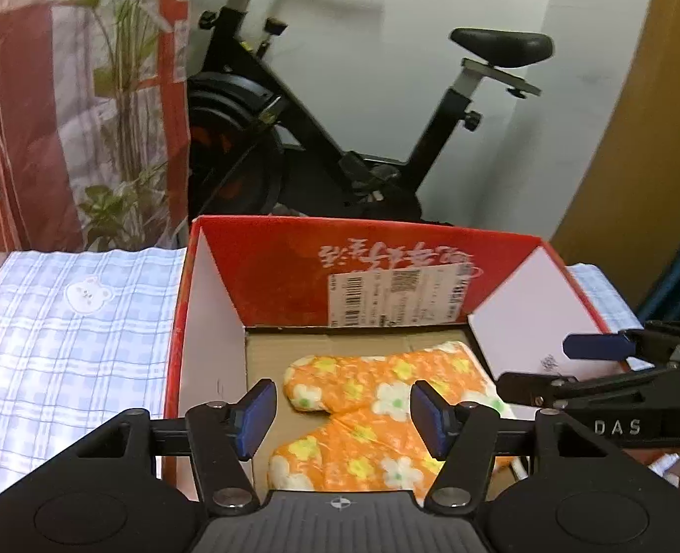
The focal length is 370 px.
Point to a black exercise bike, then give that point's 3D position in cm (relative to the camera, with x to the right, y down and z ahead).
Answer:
(306,118), at (-8.3, -39.8, 87.8)

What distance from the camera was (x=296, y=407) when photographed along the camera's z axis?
0.904ft

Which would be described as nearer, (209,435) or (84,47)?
(209,435)

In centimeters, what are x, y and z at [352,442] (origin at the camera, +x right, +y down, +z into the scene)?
(0.9, 11.4, 24.0)

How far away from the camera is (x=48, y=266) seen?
353mm

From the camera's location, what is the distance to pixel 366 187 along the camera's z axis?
78.0 cm

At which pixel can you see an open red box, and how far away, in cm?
(390, 266), 30.2 cm

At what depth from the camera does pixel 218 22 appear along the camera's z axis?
0.72m

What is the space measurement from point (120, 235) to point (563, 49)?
1.17 meters

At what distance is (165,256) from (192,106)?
0.63 meters

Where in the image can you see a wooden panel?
(648,137)

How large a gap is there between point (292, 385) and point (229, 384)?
5.6cm

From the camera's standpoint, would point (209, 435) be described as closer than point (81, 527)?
No

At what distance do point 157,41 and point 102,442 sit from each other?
76.2 cm

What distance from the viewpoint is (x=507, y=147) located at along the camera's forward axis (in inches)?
41.71

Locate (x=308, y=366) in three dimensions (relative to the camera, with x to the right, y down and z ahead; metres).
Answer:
(-0.024, 0.070, 0.284)

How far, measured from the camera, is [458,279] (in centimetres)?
32.6

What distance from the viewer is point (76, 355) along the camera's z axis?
0.914 ft

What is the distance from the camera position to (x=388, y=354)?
1.105 ft

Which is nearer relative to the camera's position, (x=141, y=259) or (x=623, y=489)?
(x=623, y=489)

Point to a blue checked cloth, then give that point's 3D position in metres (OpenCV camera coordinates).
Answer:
[61, 351], at (-0.267, 0.067, 0.277)
